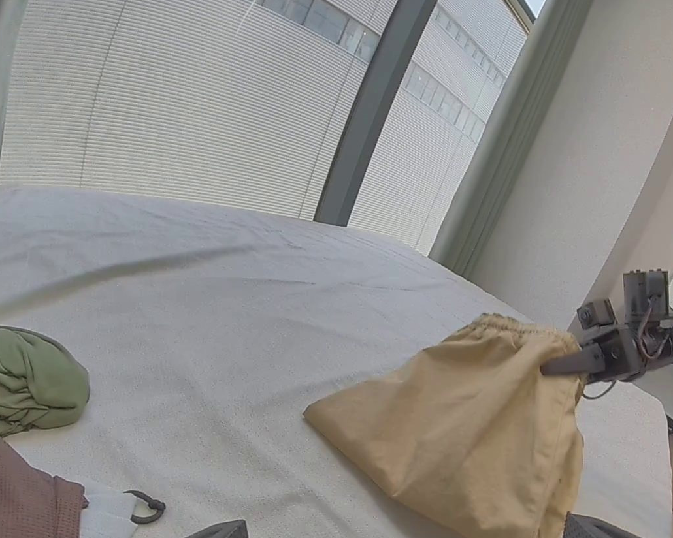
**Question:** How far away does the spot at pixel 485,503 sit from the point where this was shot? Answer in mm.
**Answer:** 190 mm.

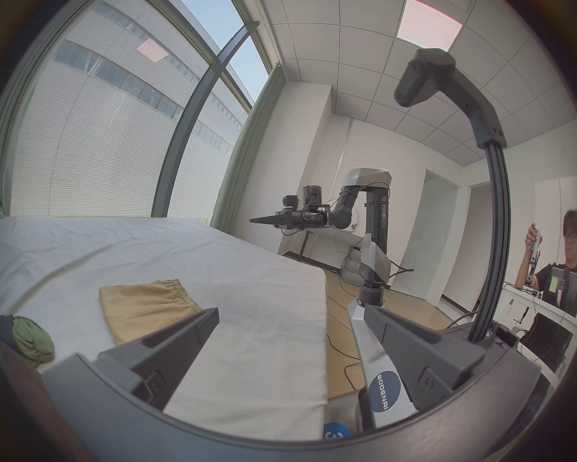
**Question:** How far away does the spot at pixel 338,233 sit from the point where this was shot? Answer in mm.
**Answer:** 2357 mm.

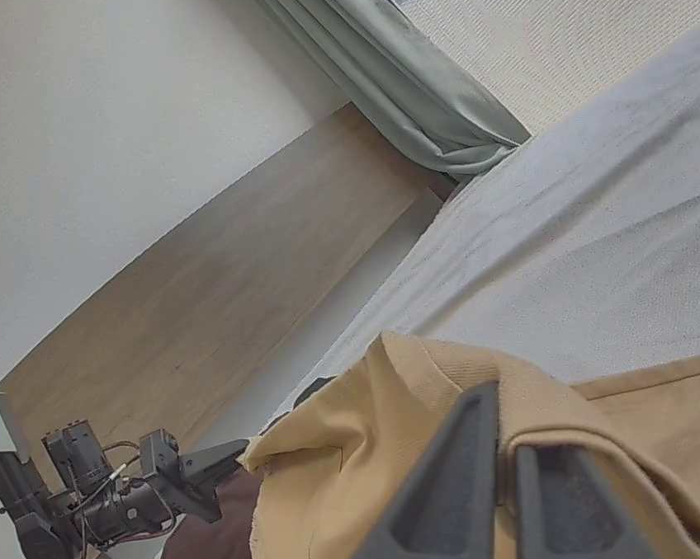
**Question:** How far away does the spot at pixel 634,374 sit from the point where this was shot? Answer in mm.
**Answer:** 216 mm.

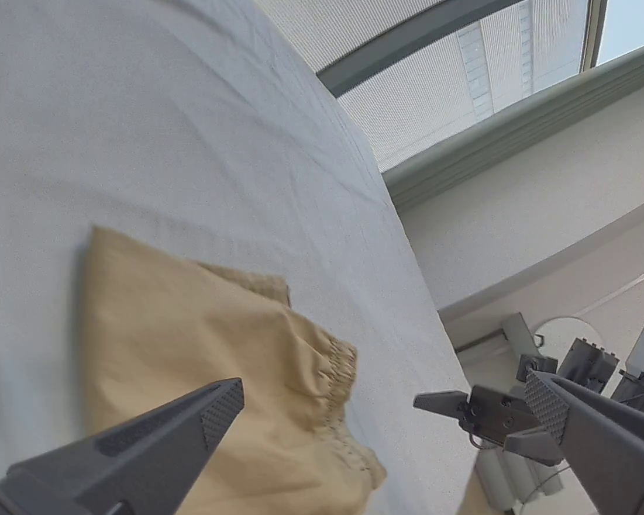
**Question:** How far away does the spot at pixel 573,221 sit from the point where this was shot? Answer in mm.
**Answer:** 1519 mm.

